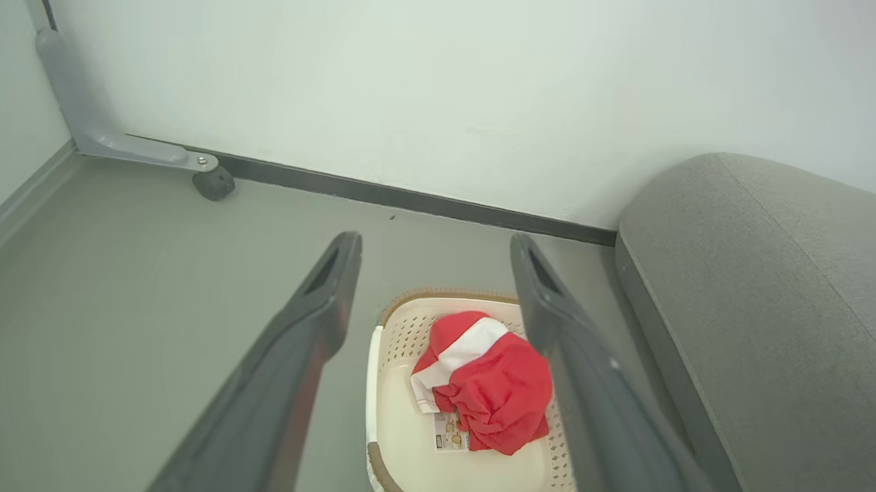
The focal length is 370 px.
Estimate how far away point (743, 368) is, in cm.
47.2
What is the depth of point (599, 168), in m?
0.714
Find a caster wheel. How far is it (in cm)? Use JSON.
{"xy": [212, 182], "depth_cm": 62.6}
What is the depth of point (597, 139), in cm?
66.8
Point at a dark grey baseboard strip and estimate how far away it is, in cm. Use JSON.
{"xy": [257, 170], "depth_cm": 69.2}
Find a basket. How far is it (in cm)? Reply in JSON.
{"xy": [408, 467], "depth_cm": 46.5}
